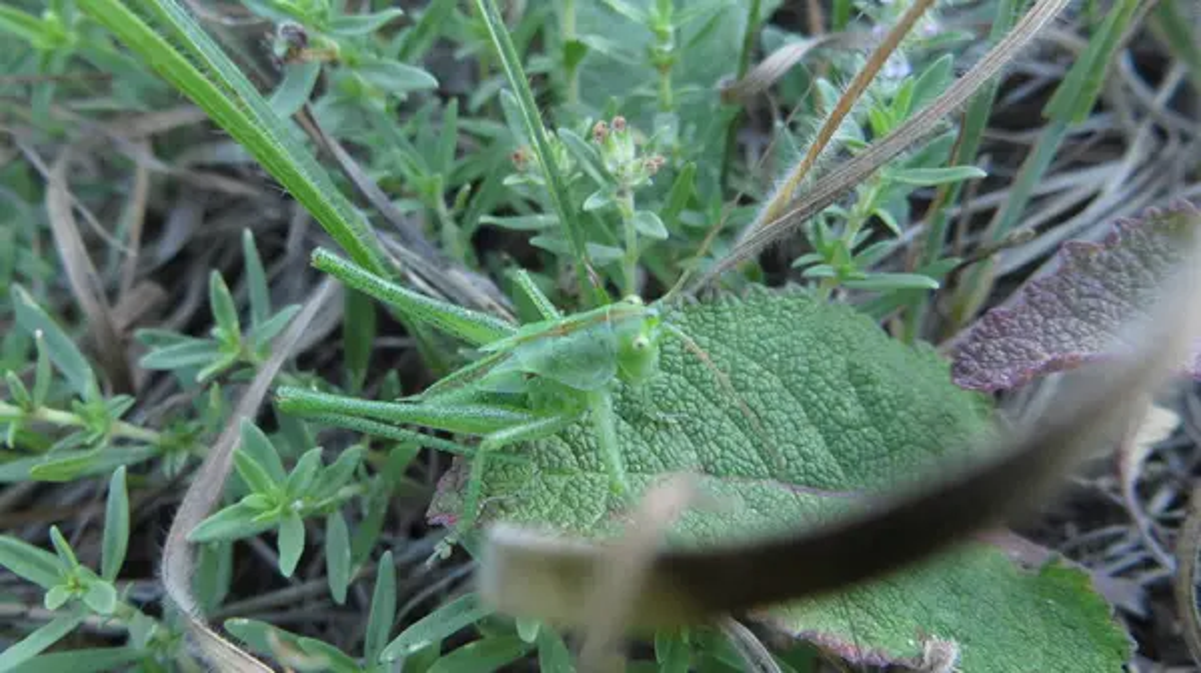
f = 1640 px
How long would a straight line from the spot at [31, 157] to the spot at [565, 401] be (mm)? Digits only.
83
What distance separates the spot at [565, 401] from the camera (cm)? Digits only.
13.6
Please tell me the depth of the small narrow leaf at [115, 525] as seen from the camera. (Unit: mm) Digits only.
146
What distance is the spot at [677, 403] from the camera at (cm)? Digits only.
14.1
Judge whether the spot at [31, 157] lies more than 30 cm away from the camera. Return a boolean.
false
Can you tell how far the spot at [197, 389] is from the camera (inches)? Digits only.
6.5
